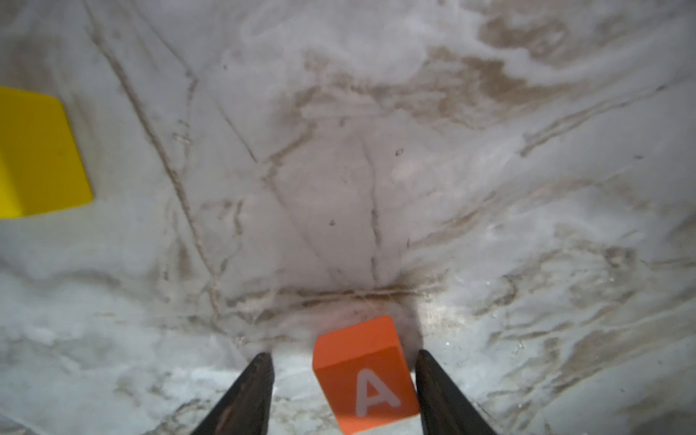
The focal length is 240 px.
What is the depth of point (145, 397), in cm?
10.0
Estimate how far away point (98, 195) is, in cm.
7.7
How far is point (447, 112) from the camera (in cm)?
7.0
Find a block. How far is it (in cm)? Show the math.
Location: (359, 361)
Endpoints: (322, 389), (406, 363)
Apparent size = √((406 - 322)² + (389 - 363)²) = 88 px
True size ≈ 3.0 cm
Depth = focal length × true size / apparent size = 240 × 3.0 / 88 = 8.2 cm
